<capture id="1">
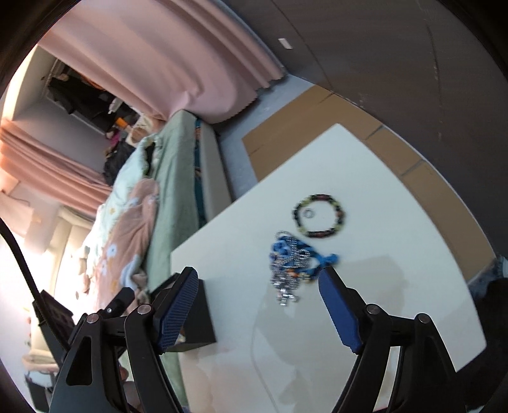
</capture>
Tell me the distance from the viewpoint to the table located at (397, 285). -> 0.142 meters from the camera.
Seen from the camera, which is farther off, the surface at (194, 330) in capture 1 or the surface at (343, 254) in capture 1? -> That would be the surface at (194, 330) in capture 1.
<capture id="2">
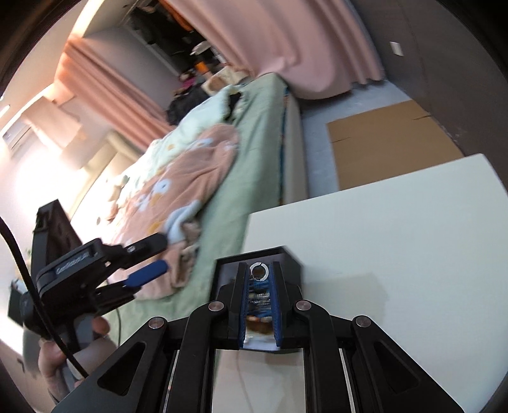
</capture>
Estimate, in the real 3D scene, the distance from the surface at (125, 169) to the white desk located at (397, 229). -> About 2.457 meters apart.
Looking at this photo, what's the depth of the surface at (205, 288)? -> Roughly 0.316 meters from the viewpoint.
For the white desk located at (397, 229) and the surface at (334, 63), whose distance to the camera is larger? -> The surface at (334, 63), by depth.
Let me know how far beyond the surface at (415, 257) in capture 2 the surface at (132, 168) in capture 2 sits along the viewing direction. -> The gap is 1.143 meters.
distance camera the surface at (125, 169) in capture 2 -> Close to 1.858 meters.
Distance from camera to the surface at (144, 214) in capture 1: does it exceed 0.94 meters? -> No.
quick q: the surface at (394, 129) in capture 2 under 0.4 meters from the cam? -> No.
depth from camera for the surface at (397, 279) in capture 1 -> The depth is 0.145 meters.
